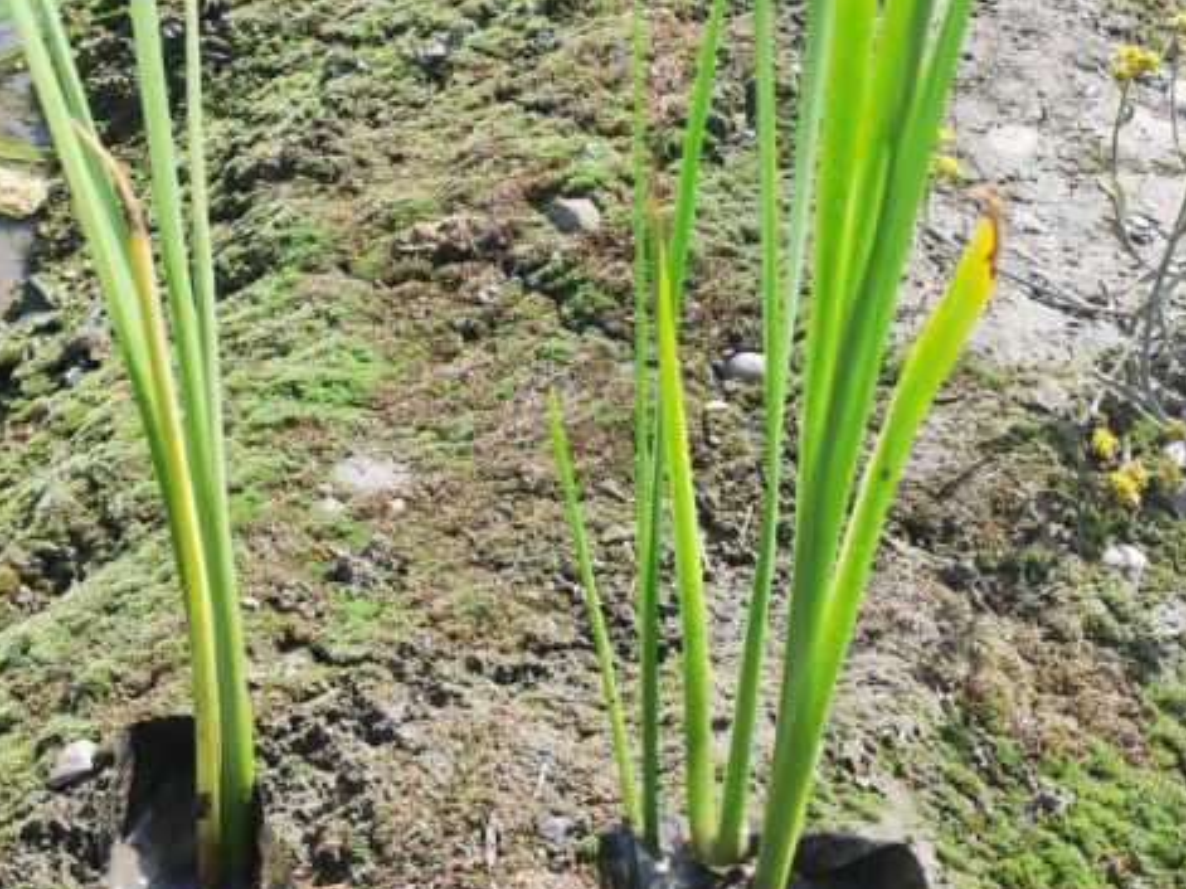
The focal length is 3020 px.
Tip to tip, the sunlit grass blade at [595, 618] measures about 0.156 m.
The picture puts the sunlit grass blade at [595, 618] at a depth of 1.033 m.
